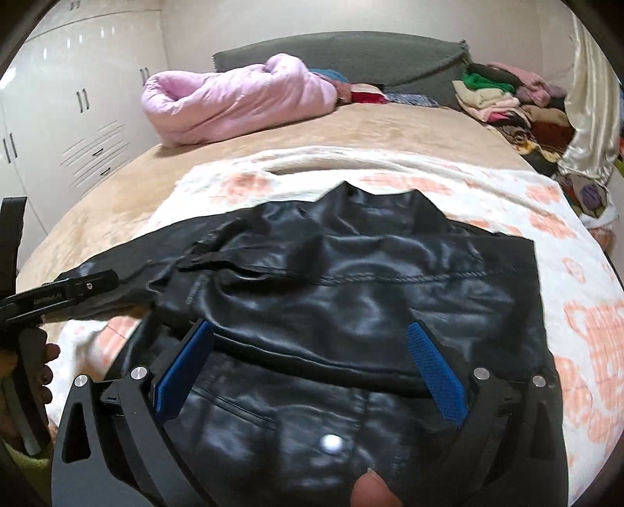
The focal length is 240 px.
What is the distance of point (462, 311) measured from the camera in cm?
18.8

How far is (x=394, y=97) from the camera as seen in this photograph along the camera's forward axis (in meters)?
1.338

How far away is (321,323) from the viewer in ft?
0.701

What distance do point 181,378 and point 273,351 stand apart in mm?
118

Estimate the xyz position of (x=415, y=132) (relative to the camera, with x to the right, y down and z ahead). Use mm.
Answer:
(376, -450, 721)

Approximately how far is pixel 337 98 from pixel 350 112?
223 mm

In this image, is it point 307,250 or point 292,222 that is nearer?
point 307,250

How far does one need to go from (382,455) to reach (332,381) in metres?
0.075

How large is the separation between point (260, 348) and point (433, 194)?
381 millimetres

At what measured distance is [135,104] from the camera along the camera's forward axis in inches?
60.19

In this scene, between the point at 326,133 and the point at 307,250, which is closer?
the point at 307,250

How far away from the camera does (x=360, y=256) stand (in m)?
0.243

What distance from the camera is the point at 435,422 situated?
0.135m

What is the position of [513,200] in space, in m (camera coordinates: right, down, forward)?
(0.424, -0.119, 0.356)

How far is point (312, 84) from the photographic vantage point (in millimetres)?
876

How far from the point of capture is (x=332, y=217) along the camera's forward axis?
1.007ft

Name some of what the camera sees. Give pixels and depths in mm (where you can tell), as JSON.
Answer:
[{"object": "black leather jacket", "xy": [351, 296], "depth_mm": 230}, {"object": "rolled pink quilt", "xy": [234, 101], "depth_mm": 747}, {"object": "pale curtain", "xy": [593, 90]}]

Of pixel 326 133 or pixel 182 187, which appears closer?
pixel 182 187
